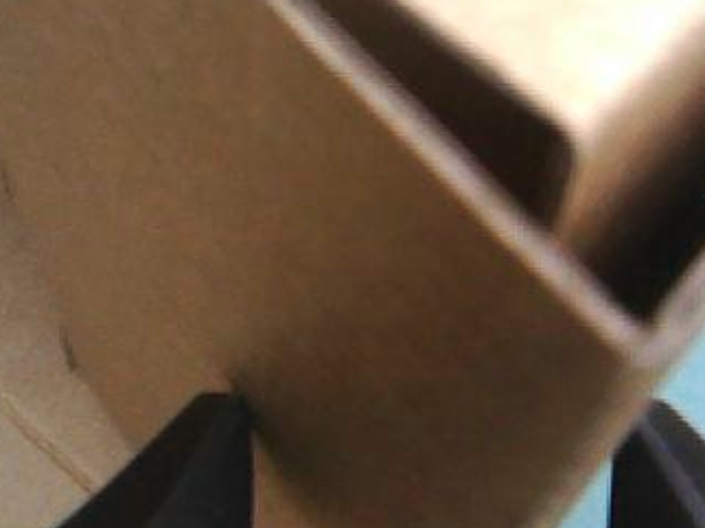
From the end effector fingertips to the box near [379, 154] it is 6.6 cm.
